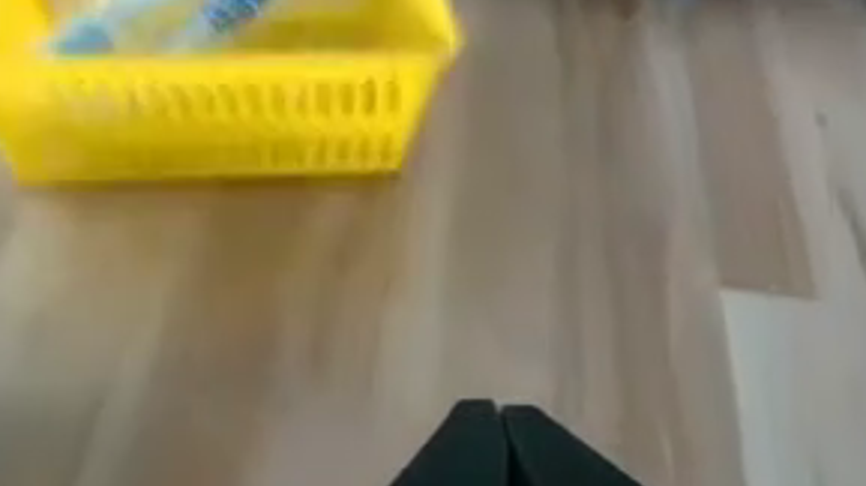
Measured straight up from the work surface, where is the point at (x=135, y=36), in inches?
1.5
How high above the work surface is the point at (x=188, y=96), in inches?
1.7
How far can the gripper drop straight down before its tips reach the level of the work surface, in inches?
5.2
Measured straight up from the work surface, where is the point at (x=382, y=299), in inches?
0.0
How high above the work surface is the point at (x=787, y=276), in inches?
0.0
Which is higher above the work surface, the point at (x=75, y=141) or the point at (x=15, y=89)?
point at (x=15, y=89)
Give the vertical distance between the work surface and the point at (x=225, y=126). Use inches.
1.2
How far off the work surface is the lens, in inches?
8.9
